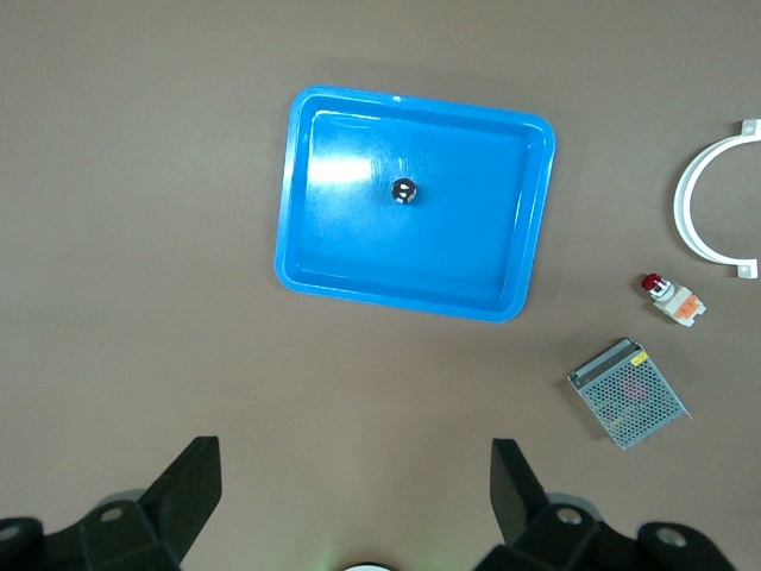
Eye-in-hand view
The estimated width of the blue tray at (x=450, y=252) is 33.3 centimeters.
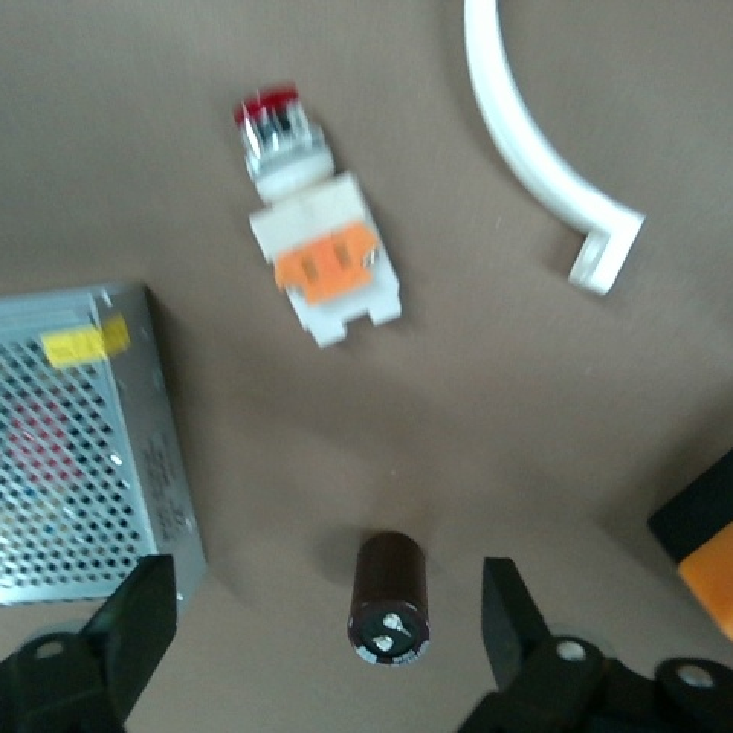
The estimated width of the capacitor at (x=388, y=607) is 2.6 centimeters.
